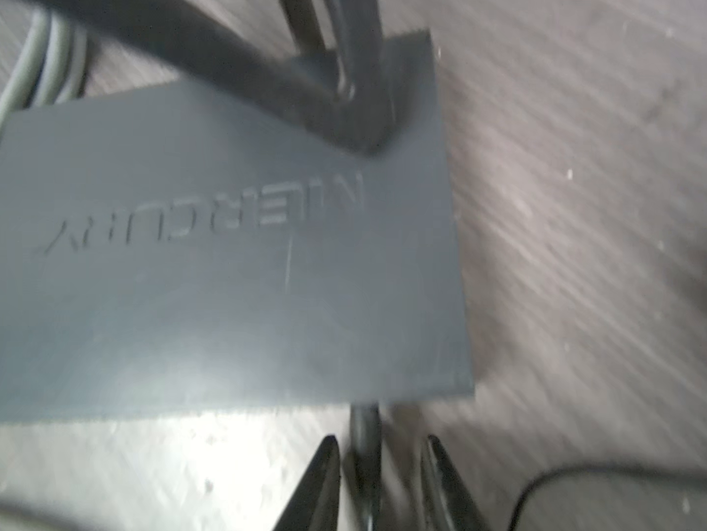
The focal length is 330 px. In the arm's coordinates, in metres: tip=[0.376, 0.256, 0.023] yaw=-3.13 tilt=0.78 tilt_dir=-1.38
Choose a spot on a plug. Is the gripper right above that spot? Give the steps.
Plug: pixel (363, 417)
Going straight down, the gripper lands at: (378, 449)
Error right in the picture: about -0.004 m
Error up in the picture: about 0.008 m
Picture right, in the arm's axes = (cos(yaw), sin(yaw)) = (cos(-3.13), sin(-3.13)) = (-1.000, -0.012)
Picture up, in the arm's axes = (-sin(yaw), cos(yaw)) = (0.012, -1.000)
Move = error right * picture right + error up * picture up = -0.004 * (-1.000, -0.012) + 0.008 * (0.012, -1.000) = (0.004, -0.008) m
Goal = tip + move = (0.376, 0.256) + (0.004, -0.008) = (0.380, 0.248) m
Length of the move = sqrt(0.004^2 + (-0.008)^2) = 0.009 m
Lined up (within 0.02 m)? 0.009 < 0.02, so yes
